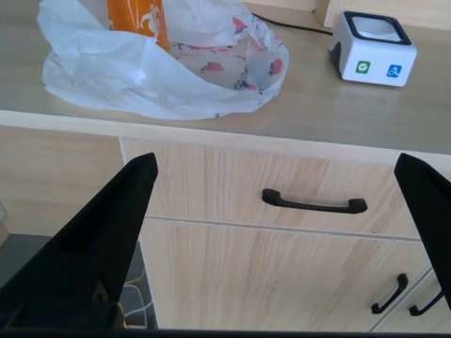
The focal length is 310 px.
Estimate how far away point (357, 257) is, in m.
0.469
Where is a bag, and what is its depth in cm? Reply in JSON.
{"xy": [110, 71], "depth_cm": 24.7}
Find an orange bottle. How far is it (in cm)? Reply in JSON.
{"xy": [136, 14], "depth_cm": 34.1}
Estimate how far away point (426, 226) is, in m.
0.106
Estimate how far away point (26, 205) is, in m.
1.116
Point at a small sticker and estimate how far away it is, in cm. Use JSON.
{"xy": [363, 66], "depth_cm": 43.0}
